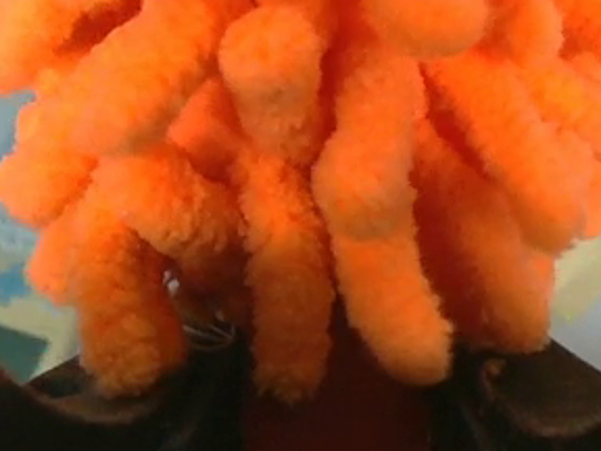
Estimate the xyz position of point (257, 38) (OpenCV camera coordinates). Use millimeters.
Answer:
(-4, -18, 78)

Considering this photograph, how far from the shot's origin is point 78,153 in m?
0.091

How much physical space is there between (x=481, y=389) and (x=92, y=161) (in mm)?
47

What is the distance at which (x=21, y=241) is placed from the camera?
16.49 inches

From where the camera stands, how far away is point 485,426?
0.214 feet

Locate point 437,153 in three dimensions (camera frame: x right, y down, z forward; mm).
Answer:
(15, -8, 91)

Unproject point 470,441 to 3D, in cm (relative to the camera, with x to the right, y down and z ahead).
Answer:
(1.4, 1.8, 7.0)

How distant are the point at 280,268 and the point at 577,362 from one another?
0.032 metres

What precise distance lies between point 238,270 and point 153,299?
10 mm

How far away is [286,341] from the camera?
91mm

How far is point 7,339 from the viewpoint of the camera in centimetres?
40.0

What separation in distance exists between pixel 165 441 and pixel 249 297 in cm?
3.4

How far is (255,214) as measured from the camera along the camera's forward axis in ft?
0.291

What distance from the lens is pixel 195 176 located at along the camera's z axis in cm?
8.8

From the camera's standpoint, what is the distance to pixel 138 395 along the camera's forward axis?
2.97 inches

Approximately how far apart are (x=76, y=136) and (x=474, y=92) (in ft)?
0.136

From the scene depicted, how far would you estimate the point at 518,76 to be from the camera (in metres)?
0.090
